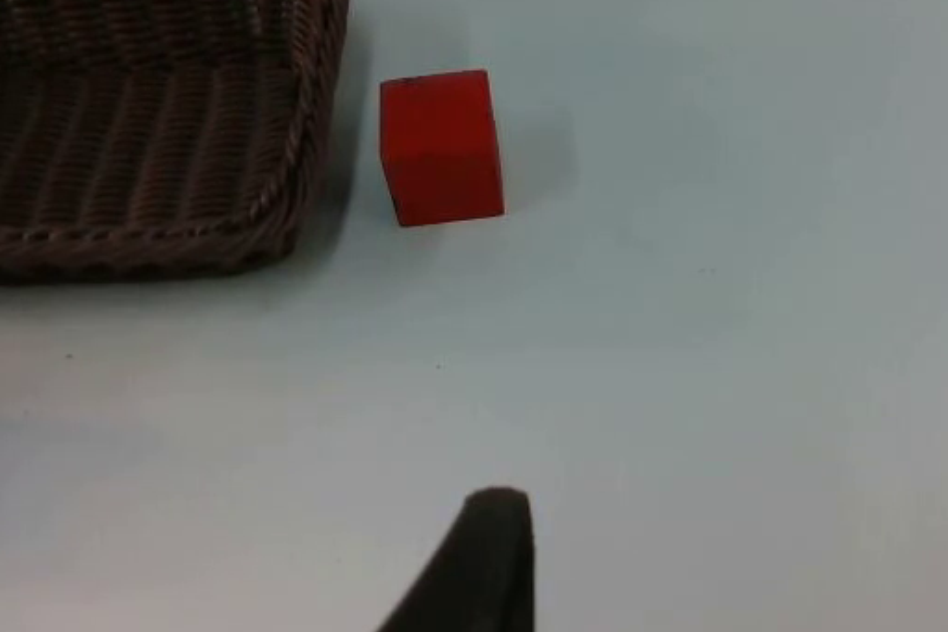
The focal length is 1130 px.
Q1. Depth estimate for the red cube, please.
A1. 48.4 cm

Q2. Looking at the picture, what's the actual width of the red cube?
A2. 5.0 cm

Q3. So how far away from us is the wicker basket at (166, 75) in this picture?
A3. 57.5 cm

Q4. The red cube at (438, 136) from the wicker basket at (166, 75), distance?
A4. 17.9 cm

